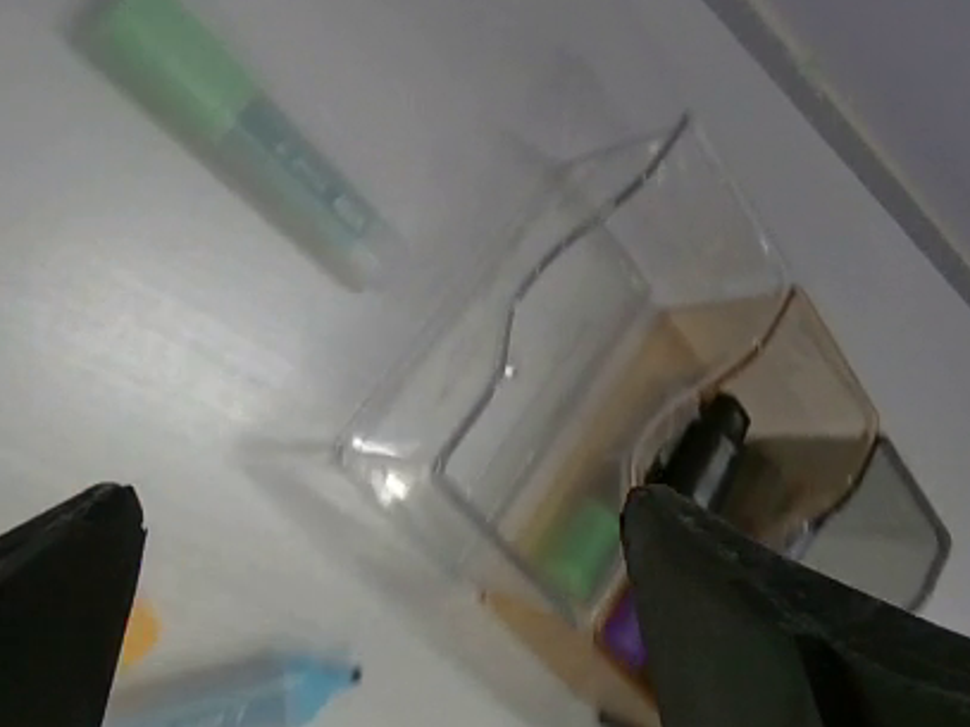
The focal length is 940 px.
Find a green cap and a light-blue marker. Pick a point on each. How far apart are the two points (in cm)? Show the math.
Green cap: at (141, 36), depth ~ 26.4 cm
Light-blue marker: at (189, 716), depth ~ 27.0 cm
Offset in the image plane ~ 19.6 cm
Depth offset = 27.0 - 26.4 = 0.6 cm
Straight-line distance = sqrt(offset in the image plane**2 + depth offset**2) = sqrt(19.6**2 + 0.6**2) = 19.6 cm
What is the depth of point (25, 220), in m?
0.253
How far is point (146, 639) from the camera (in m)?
0.259
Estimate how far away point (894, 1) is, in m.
0.415
